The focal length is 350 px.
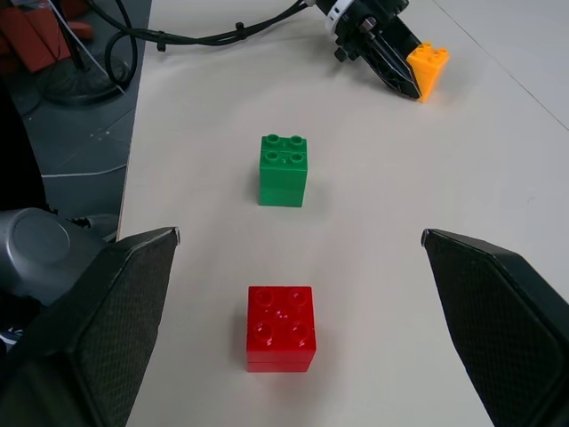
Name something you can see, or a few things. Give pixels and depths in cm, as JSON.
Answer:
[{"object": "green cube", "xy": [283, 168], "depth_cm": 21.8}, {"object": "red cube", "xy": [282, 326], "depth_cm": 15.3}]

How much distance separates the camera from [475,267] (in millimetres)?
76

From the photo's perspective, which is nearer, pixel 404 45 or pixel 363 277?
pixel 363 277

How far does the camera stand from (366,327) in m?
0.192

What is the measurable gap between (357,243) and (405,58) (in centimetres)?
20.0

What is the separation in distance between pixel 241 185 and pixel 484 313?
0.671 ft

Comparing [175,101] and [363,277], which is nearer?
[363,277]

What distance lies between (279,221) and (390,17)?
212 millimetres

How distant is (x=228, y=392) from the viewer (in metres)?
0.171

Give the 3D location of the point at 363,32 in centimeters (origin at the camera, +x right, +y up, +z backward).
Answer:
(7.4, 16.1, -31.2)

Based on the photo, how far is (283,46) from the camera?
15.17 inches

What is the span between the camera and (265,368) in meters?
0.170

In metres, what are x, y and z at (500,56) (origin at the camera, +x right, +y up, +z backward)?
(0.253, 0.179, -0.400)

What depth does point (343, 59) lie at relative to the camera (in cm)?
33.6

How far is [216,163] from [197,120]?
0.191 ft

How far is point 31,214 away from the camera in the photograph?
1.176ft

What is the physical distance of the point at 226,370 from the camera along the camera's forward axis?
0.177 metres

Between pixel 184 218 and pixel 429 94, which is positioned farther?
pixel 429 94
